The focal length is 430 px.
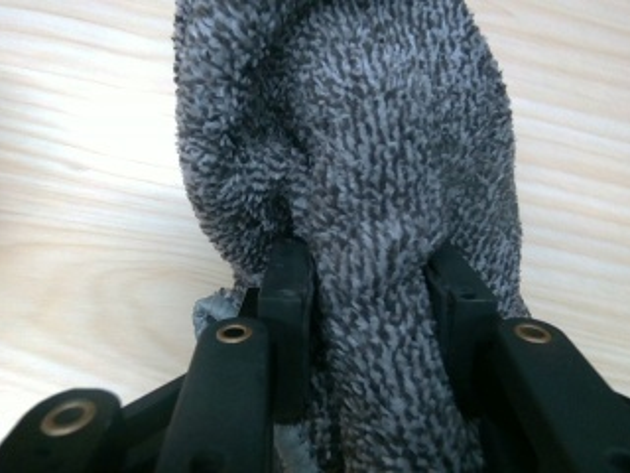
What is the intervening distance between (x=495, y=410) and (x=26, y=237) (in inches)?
6.47

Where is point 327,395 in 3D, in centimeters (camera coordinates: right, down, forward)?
(0.2, 2.9, 7.8)

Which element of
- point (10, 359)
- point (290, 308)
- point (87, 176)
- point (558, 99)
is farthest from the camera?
point (558, 99)

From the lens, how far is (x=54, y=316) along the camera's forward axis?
0.490 ft

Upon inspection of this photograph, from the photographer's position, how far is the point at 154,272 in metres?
0.156

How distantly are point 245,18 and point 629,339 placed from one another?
17.2cm

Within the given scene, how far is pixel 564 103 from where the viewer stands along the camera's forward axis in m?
0.187

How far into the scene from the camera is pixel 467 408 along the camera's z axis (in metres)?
0.074

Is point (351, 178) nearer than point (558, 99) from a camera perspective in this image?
Yes

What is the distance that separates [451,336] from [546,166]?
137 mm

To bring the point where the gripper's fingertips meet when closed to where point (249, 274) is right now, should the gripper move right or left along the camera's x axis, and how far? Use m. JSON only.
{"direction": "left", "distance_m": 0.025}

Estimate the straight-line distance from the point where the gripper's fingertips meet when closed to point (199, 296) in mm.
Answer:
68

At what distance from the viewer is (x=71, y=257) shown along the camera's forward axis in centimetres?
15.6

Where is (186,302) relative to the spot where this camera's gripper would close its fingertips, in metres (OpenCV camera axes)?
(-0.057, 0.015, 0.041)

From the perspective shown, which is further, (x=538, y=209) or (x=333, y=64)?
(x=538, y=209)

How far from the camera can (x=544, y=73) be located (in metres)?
0.191

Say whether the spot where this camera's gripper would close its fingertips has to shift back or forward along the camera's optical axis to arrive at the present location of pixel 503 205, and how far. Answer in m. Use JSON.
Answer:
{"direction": "back", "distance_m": 0.018}

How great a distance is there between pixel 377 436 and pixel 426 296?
2.5cm

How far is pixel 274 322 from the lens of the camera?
71 millimetres

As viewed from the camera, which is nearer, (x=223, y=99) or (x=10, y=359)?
(x=223, y=99)

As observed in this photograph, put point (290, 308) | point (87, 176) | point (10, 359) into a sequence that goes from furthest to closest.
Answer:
1. point (87, 176)
2. point (10, 359)
3. point (290, 308)

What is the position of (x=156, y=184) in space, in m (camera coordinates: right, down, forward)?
(-0.061, -0.020, 0.166)

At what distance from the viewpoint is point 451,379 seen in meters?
0.074

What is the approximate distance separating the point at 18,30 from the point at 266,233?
0.583 feet

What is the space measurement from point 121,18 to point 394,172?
0.575 ft

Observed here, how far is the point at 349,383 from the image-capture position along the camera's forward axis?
0.073m

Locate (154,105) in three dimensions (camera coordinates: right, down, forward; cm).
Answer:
(-6.6, -5.4, 17.7)
